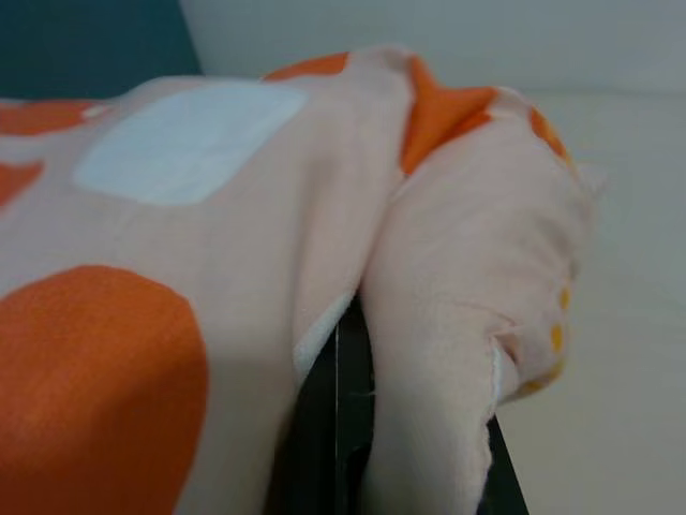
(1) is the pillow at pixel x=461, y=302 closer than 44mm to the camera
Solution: no
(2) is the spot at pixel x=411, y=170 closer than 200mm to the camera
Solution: yes
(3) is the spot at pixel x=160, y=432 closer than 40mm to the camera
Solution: no
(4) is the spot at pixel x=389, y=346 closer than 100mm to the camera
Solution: yes
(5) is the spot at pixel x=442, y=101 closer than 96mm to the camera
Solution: no
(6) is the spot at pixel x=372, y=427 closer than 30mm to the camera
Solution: no
